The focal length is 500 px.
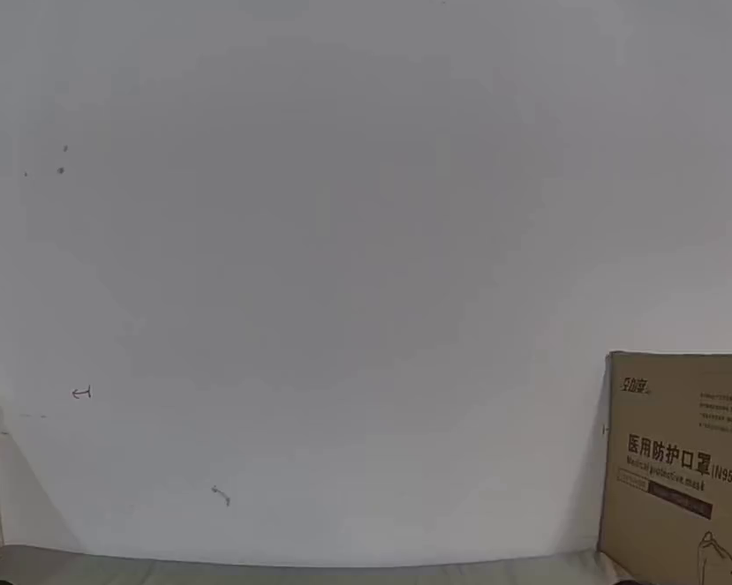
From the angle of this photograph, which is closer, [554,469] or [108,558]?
[108,558]

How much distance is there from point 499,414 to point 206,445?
66.6 centimetres

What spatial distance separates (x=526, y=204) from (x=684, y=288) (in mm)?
506

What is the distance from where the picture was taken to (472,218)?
1.151 meters

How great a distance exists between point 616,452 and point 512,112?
0.862m

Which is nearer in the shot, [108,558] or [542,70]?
[108,558]

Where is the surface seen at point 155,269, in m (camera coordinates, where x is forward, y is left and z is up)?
(1.059, 0.467, 0.059)

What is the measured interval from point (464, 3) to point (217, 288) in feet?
3.248

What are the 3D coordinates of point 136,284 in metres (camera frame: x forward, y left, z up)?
(1.050, 0.513, 0.026)

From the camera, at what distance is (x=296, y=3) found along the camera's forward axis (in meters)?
1.171

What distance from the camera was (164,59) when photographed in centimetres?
111.9

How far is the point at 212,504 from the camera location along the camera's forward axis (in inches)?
39.72

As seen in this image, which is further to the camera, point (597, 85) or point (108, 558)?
point (597, 85)

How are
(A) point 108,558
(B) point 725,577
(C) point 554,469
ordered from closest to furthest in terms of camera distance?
1. (B) point 725,577
2. (A) point 108,558
3. (C) point 554,469

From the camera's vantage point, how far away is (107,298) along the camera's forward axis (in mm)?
1039

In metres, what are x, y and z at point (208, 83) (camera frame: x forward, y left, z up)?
(1.122, 0.367, 0.518)

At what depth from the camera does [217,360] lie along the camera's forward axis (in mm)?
1051

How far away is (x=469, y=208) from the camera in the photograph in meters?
1.152

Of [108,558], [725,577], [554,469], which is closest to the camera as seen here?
[725,577]

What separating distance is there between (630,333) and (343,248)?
74.4cm

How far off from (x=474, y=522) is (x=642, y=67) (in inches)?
51.92

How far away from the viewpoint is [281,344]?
42.15 inches

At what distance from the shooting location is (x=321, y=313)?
1.088 metres
